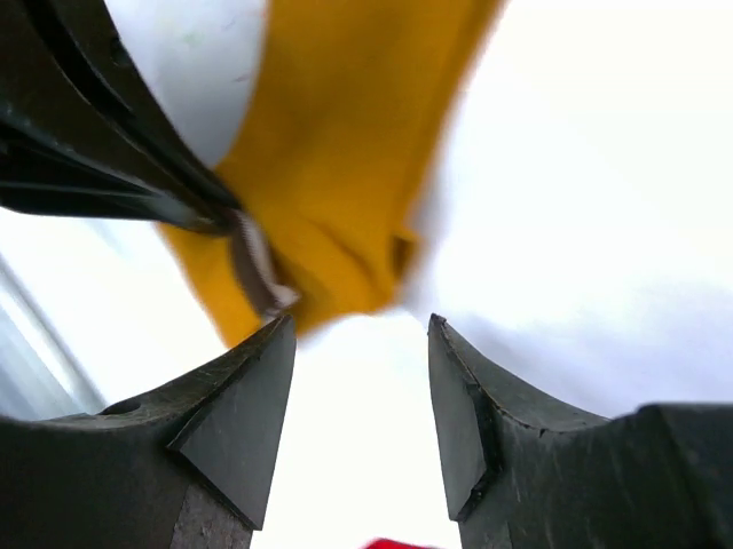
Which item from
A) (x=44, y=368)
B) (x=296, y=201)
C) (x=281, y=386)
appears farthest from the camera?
(x=44, y=368)

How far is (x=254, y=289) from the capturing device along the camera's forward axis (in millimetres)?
191

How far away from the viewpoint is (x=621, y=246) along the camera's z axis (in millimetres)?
157

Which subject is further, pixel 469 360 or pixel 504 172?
pixel 504 172

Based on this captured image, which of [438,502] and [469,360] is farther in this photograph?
[438,502]

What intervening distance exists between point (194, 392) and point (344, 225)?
10.4cm

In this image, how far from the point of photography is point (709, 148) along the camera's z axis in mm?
141

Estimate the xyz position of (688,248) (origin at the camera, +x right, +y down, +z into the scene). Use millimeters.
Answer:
(105, -8, 150)

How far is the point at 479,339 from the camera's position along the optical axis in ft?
0.607

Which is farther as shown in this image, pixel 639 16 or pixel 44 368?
pixel 44 368

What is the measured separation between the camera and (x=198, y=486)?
72 mm

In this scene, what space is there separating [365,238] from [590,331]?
9.2 centimetres

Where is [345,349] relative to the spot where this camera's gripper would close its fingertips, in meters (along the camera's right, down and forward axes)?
(-0.009, 0.017, 0.060)

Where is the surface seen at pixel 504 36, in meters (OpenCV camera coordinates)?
(0.044, -0.081, 0.153)

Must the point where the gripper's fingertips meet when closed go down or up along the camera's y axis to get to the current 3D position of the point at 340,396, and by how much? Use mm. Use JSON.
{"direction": "down", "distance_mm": 41}

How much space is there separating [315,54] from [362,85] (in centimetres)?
2.4

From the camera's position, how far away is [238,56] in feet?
0.625

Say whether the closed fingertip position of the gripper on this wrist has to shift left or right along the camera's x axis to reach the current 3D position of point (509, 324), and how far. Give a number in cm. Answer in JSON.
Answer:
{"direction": "right", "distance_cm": 5.8}

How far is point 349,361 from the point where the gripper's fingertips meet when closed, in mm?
66

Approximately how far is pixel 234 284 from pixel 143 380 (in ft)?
0.398

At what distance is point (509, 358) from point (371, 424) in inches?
2.96

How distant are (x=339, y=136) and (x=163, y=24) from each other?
0.101m

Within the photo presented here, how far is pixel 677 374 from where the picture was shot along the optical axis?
16.1cm

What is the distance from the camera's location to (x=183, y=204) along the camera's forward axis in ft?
0.564

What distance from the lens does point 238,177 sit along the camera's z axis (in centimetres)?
20.1

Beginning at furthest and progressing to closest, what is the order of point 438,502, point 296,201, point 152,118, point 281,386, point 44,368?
point 44,368 → point 438,502 → point 296,201 → point 152,118 → point 281,386

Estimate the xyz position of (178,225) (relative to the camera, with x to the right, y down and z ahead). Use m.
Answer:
(-0.083, -0.019, 0.188)
